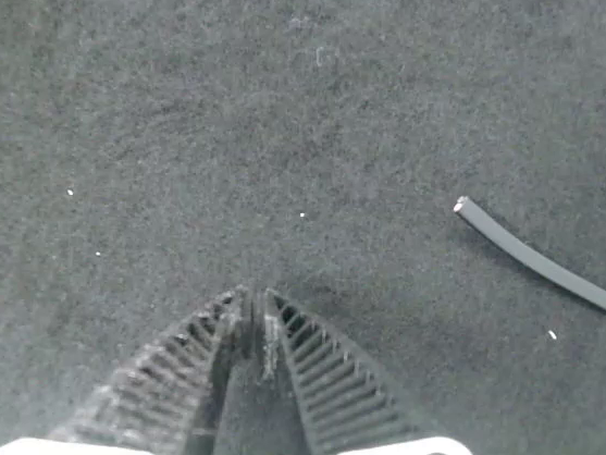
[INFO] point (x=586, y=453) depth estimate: 138 millimeters
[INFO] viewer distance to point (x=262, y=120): 143 millimeters
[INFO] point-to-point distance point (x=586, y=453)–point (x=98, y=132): 163 millimeters
